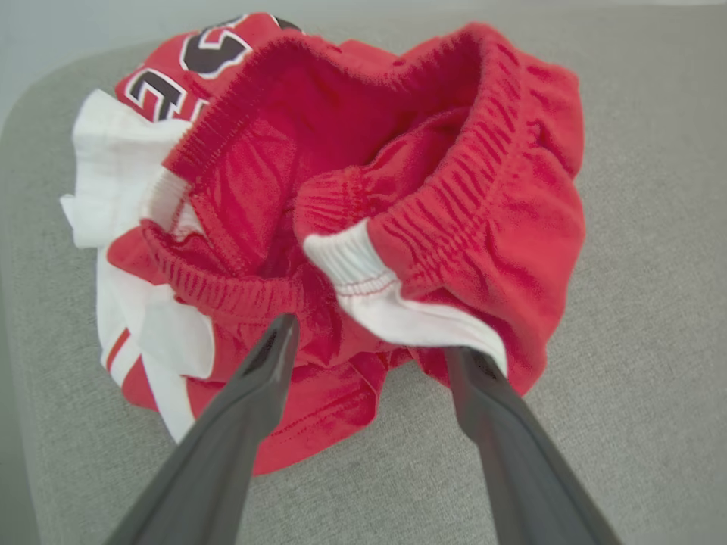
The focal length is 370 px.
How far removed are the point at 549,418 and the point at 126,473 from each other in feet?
0.670

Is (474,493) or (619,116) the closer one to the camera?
(474,493)

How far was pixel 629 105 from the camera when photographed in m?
0.265

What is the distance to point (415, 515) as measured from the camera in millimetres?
161

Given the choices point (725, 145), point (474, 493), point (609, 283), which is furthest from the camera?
point (725, 145)

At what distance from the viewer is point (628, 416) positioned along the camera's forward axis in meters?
0.179

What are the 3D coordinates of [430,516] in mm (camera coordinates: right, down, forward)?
(31, 114, 161)

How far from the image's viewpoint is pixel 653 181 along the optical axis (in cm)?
23.6

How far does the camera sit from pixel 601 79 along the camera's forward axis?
0.908 feet

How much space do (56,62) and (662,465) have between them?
702 millimetres

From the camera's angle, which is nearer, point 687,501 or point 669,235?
point 687,501

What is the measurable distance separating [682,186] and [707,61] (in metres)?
0.163

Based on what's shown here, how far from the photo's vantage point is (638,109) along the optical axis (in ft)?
0.864

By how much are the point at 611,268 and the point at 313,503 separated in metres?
0.205

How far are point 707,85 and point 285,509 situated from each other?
42.6 cm

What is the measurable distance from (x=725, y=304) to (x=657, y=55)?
222 millimetres

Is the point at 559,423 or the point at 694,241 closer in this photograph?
the point at 559,423

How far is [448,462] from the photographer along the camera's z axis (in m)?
0.169

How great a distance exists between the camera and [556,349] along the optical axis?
18.9 centimetres

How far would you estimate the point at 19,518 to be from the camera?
0.411 m

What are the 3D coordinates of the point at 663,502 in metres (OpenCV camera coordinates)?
(0.149, 0.114, 0.164)

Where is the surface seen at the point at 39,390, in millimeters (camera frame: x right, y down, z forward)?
(-159, 57, 175)

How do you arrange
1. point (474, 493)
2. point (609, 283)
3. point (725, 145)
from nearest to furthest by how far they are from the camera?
point (474, 493), point (609, 283), point (725, 145)
